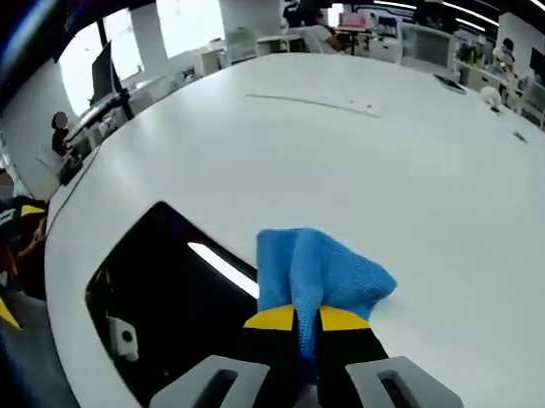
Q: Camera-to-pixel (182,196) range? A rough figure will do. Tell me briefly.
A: The camera is 23 centimeters from pixel (182,196).
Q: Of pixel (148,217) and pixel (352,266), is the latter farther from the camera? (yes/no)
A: no
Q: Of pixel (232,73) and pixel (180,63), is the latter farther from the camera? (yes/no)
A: yes
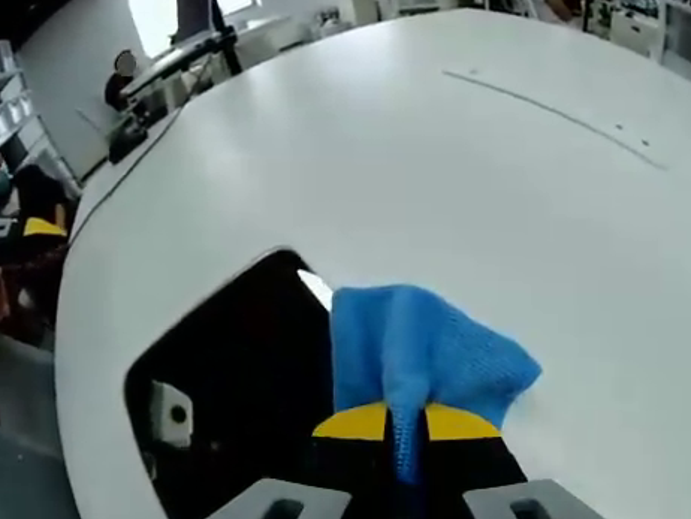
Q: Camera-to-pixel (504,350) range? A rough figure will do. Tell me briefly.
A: The camera is 11 centimeters from pixel (504,350).
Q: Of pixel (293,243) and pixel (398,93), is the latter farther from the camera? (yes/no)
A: yes
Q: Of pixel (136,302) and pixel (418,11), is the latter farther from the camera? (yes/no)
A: yes
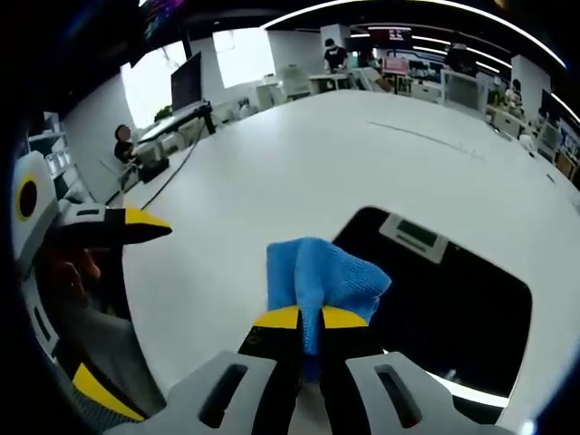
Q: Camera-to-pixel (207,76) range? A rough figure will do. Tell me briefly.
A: The camera is 316 centimeters from pixel (207,76).
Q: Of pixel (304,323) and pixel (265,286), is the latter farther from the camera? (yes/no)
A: yes
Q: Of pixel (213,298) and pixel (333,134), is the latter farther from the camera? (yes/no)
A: yes
